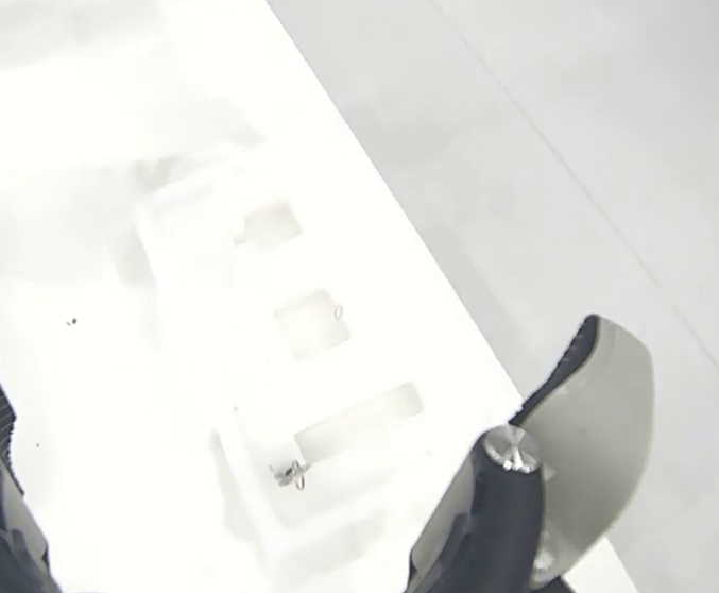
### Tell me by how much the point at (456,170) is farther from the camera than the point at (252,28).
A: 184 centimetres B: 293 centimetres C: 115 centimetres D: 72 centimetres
D: 72 centimetres

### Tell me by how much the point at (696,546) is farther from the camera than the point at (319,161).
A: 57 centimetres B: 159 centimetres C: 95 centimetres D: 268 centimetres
A: 57 centimetres

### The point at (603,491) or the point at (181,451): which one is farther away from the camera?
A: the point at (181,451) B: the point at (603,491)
A: the point at (181,451)

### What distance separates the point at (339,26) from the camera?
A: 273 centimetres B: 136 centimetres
B: 136 centimetres

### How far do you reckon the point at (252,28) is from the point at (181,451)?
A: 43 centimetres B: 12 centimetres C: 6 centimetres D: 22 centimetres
A: 43 centimetres

